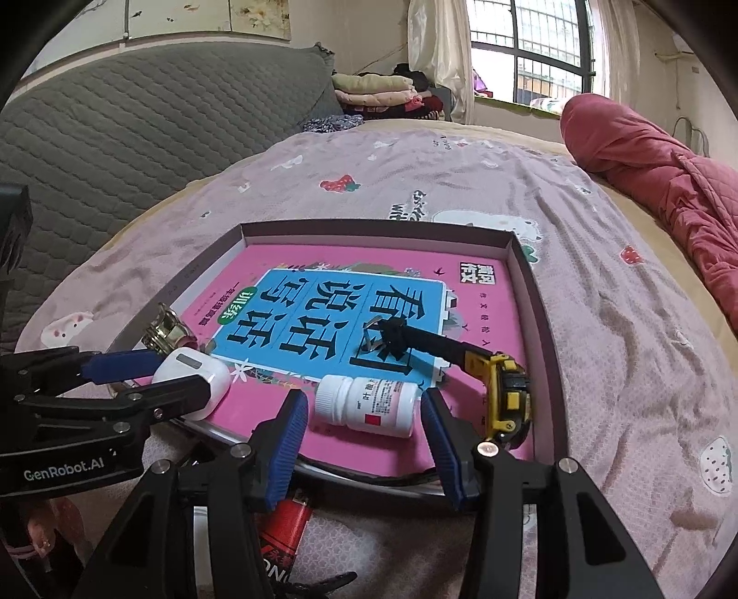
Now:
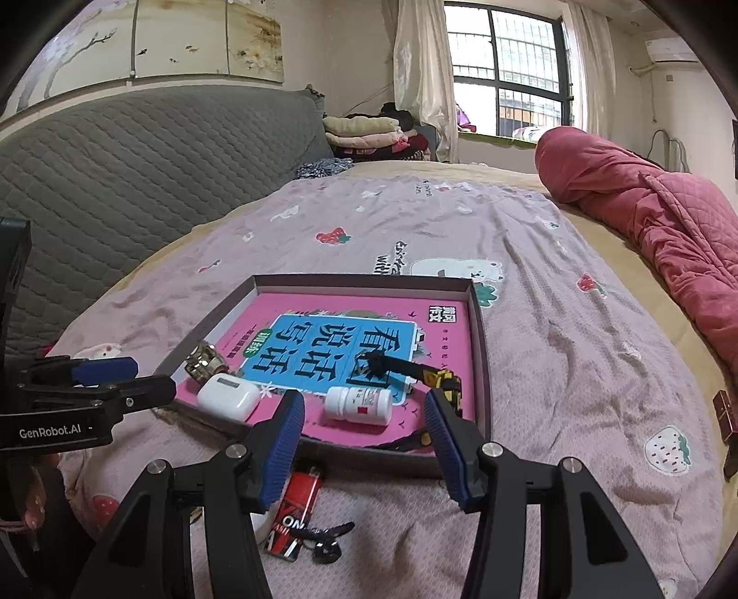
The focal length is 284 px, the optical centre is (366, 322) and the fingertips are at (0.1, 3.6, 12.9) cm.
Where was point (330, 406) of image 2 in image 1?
[323, 404]
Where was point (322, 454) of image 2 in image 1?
[311, 477]
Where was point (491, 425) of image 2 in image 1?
[565, 435]
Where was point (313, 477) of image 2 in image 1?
[299, 504]
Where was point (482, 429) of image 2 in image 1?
[547, 438]
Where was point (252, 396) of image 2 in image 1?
[219, 381]
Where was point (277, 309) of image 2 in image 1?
[266, 263]
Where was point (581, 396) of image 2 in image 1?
[642, 392]
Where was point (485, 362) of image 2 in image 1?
[548, 339]
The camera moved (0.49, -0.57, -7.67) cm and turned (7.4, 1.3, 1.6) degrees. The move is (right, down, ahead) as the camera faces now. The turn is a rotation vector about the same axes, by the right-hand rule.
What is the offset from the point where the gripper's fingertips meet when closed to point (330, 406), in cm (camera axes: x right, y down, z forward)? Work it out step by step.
In image 1: (323, 404)
Lens distortion: small
Without the rotation = (323, 404) rotated by (-7.4, -1.3, -1.6) degrees = (317, 447)
Disparity in y = 447 - 406 = 41 px
Pixels from centre = 447 - 322 = 125 px
Depth = (focal length × move down - pixels from centre × move ahead) / disparity = (284 × (-0.57) - 125 × (-7.67)) / 41 = (-161.88 - (-958.75)) / 41 = 796.87 / 41 = 19.4 cm
Right of the camera ≈ -2.6 cm
Down from the camera ≈ 5.9 cm
From the fingertips = (right, down, depth) - fingertips = (-2.6, 5.9, 19.4) - (0.1, 3.6, 12.9) = (-2.7, 2.3, 6.5) cm
Would the fingertips close on that exact spot? no
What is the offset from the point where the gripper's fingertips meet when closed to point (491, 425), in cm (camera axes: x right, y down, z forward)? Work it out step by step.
In image 1: (565, 435)
Lens distortion: too large to triangulate
Estimated depth ≈ 16.1 cm
Right of the camera ≈ 8.0 cm
Down from the camera ≈ 6.6 cm
From the fingertips = (right, down, depth) - fingertips = (8.0, 6.6, 16.1) - (0.1, 3.6, 12.9) = (7.9, 3.0, 3.2) cm
Would the fingertips close on that exact spot? no
